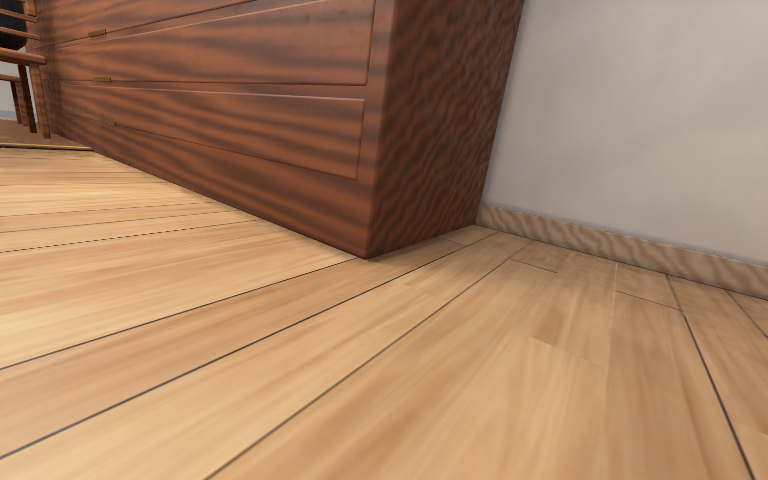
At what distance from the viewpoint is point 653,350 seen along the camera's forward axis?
544 mm

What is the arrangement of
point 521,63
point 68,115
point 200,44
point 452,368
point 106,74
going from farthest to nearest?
point 68,115 > point 106,74 > point 521,63 > point 200,44 > point 452,368

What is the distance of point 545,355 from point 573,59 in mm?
1019

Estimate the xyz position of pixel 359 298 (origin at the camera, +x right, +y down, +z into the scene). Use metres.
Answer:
(-0.044, 0.106, 0.585)

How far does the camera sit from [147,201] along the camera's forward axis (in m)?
1.021

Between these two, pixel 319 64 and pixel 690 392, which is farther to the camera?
pixel 319 64

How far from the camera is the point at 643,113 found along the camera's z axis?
3.186ft

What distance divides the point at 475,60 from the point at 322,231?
2.163ft

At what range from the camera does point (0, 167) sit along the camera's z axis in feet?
3.958

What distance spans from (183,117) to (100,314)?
38.11 inches

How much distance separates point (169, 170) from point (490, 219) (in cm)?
131.4

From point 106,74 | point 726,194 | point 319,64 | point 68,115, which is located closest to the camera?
point 319,64

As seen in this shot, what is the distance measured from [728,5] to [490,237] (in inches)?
33.55

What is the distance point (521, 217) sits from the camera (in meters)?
1.210

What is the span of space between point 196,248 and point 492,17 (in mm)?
1017

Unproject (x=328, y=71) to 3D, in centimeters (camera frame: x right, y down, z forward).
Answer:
(-12.6, -38.3, 73.3)

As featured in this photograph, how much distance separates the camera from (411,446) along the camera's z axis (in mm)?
311

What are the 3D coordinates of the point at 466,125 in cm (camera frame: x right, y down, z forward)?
(25.6, -35.5, 100.1)

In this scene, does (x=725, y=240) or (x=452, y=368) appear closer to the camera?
(x=452, y=368)

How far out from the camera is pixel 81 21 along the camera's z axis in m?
1.635

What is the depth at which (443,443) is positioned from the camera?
319mm

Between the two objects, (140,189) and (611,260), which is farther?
(140,189)

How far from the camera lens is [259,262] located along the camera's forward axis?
2.234ft
